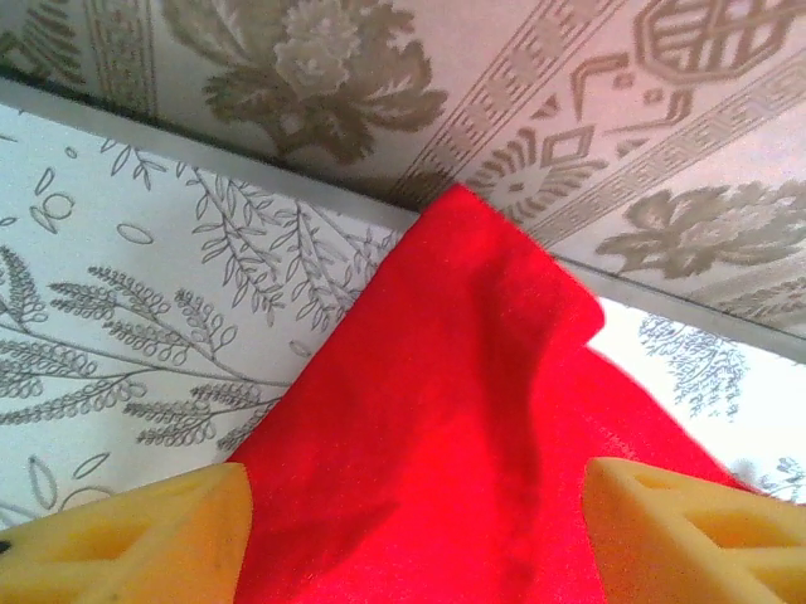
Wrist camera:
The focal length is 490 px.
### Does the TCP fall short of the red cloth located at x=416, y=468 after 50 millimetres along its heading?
No.

